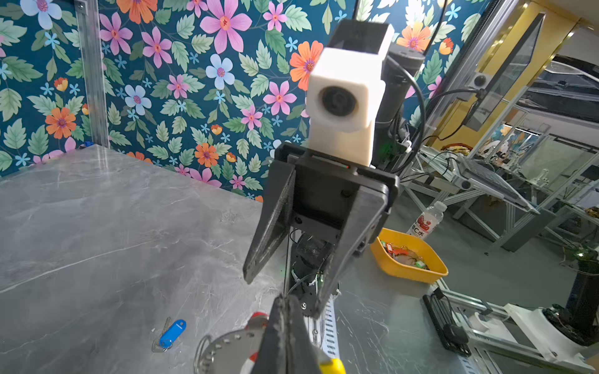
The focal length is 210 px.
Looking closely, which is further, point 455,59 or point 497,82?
point 455,59

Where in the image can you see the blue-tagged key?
(172, 333)

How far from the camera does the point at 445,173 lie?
0.72 meters

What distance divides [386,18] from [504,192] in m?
0.51

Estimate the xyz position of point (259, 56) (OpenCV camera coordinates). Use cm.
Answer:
(-8.1, -36.4, 61.3)

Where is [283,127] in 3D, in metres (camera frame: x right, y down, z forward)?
(-0.014, -0.195, 0.706)

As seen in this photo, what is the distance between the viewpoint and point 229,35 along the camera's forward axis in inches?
23.41

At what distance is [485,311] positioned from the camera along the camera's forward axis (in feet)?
2.22

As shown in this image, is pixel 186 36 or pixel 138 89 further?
pixel 138 89

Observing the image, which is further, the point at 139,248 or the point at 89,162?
the point at 89,162

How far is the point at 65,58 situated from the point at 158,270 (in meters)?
0.62

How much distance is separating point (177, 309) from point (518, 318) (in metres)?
1.01

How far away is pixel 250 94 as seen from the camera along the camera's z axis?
66.5 cm

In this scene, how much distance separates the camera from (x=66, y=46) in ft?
1.88

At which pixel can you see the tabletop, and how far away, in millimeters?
(97, 227), 479 millimeters

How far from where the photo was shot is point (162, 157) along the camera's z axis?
0.79m

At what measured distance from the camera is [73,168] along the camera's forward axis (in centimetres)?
59.5

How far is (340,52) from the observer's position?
0.358ft

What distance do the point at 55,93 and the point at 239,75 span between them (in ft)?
1.66
